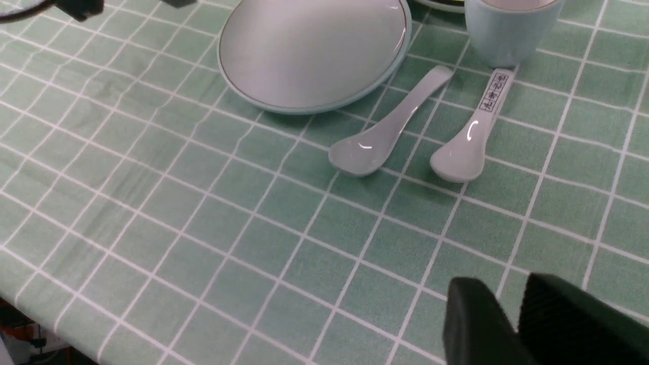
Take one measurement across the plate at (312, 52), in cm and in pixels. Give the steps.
Real size ≈ 17.4 cm
Opposite edges: (218, 57), (404, 57)
Size in pixels = 404 - 218 = 186 px
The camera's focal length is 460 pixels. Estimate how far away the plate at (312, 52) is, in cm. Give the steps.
Depth = focal length · real size / size in pixels = 460 · 17.4 / 186 = 43.0 cm
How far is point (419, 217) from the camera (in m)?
0.350
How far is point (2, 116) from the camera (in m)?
0.477
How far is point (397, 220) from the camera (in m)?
0.352
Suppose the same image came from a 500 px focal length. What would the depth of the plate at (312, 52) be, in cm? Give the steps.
Depth = focal length · real size / size in pixels = 500 · 17.4 / 186 = 46.8 cm
